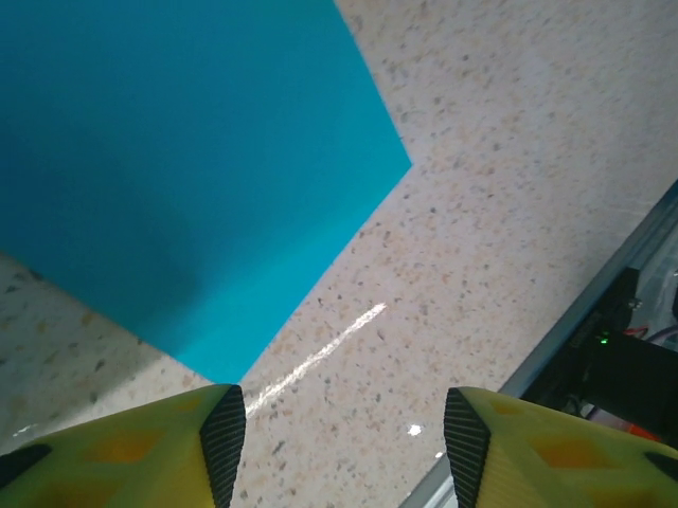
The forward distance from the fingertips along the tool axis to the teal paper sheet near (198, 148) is 0.029 meters.
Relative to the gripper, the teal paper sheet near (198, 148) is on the left.
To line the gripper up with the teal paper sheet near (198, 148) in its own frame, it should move 0.035 meters to the left and 0.051 meters up.
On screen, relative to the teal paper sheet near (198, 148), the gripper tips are lower.
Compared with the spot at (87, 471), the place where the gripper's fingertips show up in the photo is higher.
